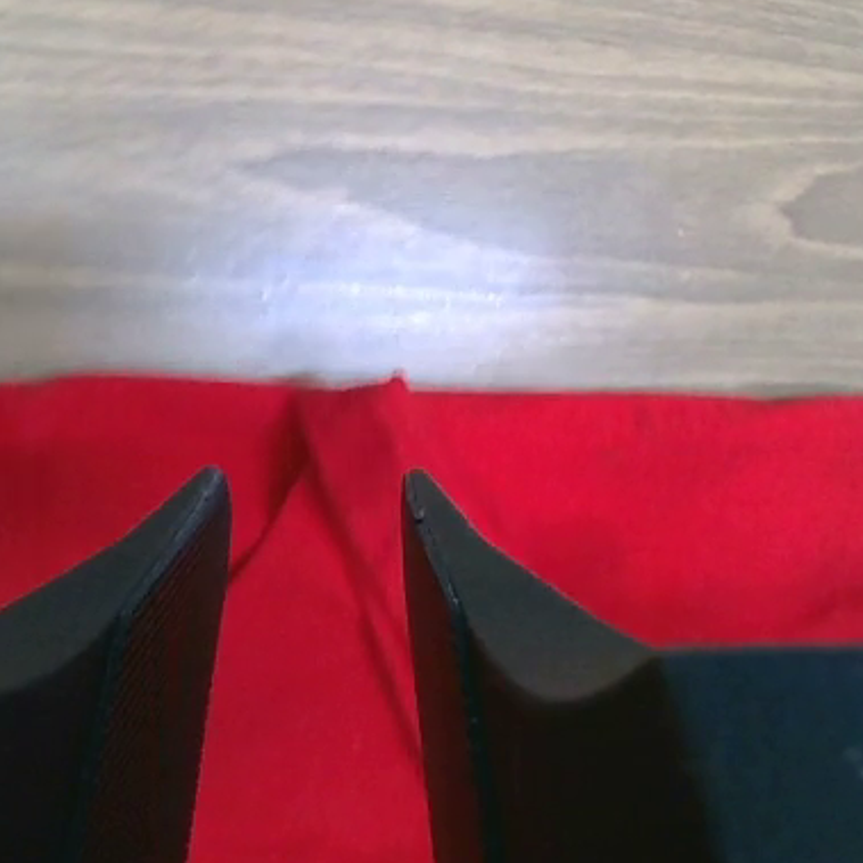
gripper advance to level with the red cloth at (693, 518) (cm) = 6.6
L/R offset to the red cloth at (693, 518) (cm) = right: 11.7
